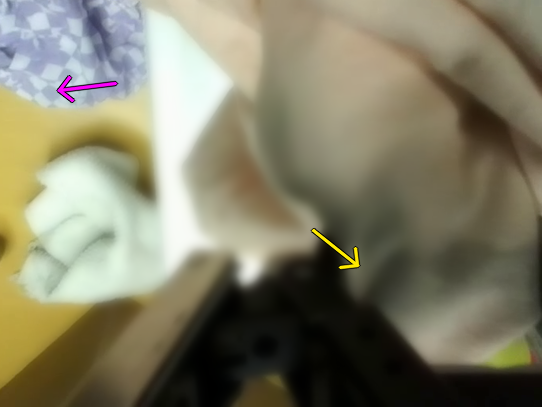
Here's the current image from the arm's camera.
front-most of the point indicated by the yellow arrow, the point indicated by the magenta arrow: The point indicated by the yellow arrow
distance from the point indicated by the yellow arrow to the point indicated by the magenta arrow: 497 mm
